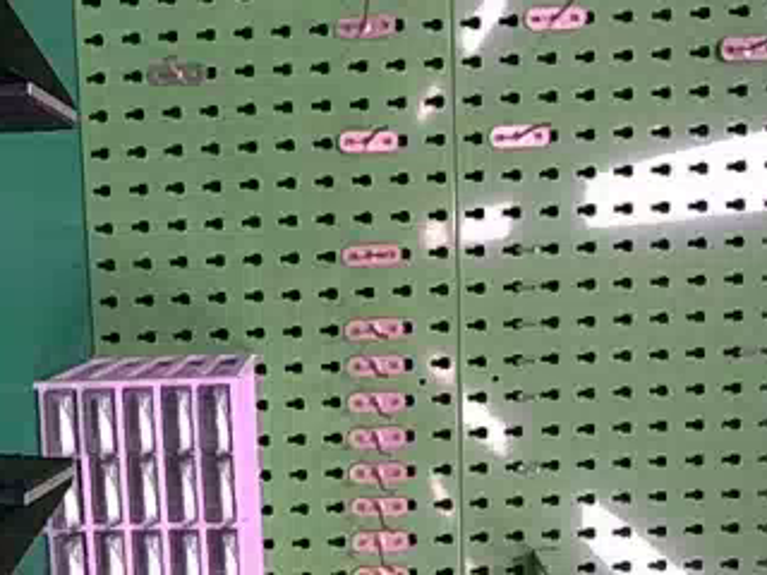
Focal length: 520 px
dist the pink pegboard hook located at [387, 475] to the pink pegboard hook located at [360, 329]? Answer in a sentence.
The vector from the pink pegboard hook located at [387, 475] to the pink pegboard hook located at [360, 329] has a length of 20.6 cm.

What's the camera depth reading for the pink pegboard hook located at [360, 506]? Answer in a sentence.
From the look of it, the pink pegboard hook located at [360, 506] is 71.8 cm from the camera.

